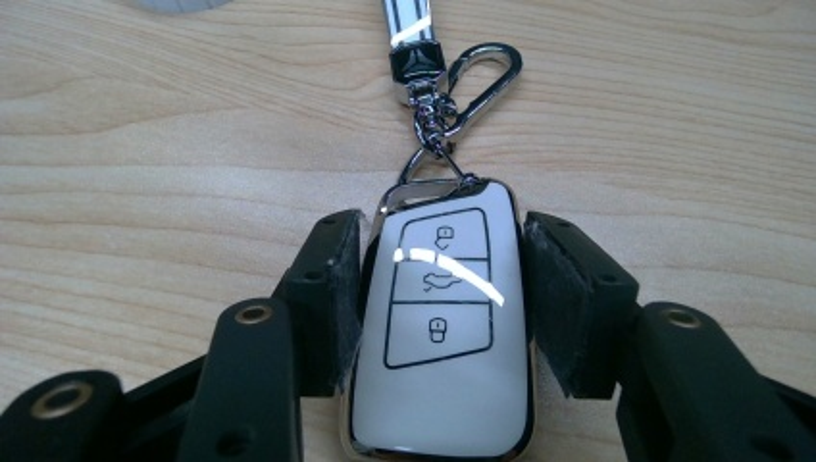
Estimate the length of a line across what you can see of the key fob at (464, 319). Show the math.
Actual size: about 3.3 cm
Edges: (364, 319), (524, 319)
Apparent size = 524 - 364 = 160 px
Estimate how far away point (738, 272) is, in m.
0.115
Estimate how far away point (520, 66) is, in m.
0.136
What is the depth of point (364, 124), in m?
0.134
